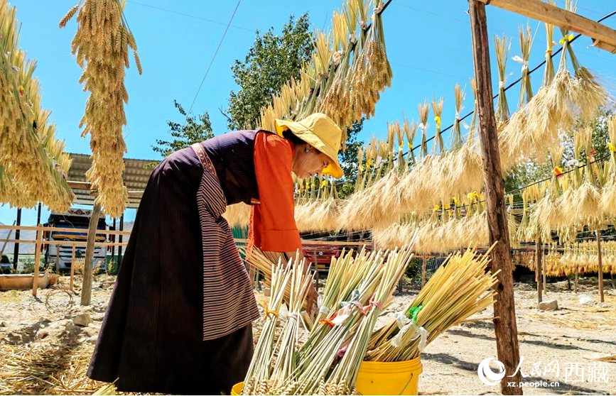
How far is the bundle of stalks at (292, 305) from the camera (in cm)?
128.4
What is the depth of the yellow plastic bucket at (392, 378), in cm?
126.0
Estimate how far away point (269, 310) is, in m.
1.365
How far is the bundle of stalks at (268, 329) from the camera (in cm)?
124.4
